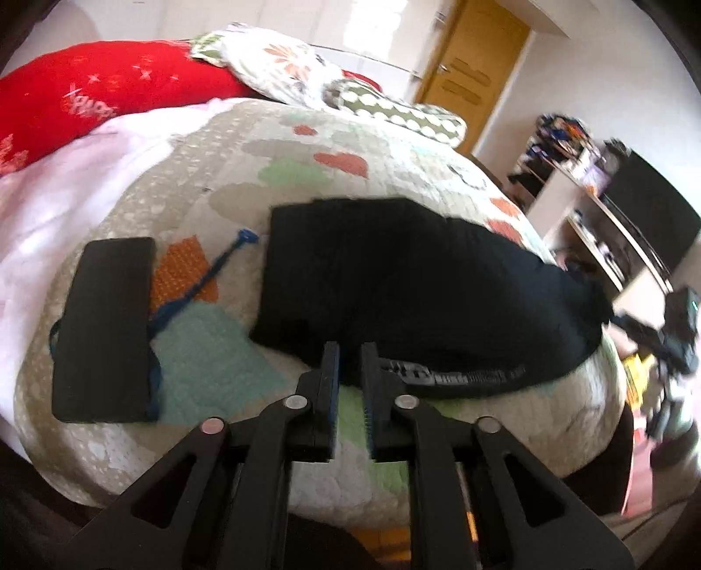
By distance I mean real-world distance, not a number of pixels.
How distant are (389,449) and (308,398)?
0.095ft

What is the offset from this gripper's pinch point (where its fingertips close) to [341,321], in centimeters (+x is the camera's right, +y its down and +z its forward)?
(-0.3, -1.5, 2.7)

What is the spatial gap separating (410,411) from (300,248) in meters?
0.131

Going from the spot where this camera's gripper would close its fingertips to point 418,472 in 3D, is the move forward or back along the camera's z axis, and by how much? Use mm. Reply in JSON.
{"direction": "back", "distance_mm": 81}

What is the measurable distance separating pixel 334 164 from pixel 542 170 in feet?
7.118

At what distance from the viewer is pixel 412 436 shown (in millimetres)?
64

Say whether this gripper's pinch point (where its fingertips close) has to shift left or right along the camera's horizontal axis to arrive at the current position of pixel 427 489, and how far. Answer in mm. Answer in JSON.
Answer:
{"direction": "right", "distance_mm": 17}

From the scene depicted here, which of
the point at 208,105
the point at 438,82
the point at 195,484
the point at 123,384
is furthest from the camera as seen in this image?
the point at 438,82

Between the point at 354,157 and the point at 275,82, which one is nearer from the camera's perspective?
the point at 354,157

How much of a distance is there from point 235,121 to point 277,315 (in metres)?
0.447

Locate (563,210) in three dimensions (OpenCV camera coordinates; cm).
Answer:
(135.4, -47.7, 123.7)

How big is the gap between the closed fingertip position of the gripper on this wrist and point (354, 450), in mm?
65

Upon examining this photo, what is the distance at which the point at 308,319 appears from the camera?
0.154 metres

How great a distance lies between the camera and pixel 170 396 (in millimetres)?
125

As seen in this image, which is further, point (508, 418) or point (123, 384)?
point (508, 418)

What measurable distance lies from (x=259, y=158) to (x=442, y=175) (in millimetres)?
355

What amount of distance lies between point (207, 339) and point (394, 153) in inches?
19.42

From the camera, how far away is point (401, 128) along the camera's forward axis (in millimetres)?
674

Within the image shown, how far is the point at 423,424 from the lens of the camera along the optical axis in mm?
65

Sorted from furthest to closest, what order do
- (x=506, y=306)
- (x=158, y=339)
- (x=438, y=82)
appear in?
(x=438, y=82)
(x=506, y=306)
(x=158, y=339)

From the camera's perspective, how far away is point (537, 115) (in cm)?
179.7

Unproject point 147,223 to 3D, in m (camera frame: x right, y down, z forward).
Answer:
(-0.193, -0.062, 0.205)

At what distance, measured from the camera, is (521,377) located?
19.7 cm

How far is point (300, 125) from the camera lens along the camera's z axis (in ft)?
1.518

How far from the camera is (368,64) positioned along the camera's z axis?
1570mm

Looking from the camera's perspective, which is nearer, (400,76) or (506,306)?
(506,306)

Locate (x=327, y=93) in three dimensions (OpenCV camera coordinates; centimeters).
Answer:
(-6.1, -59.8, 68.0)
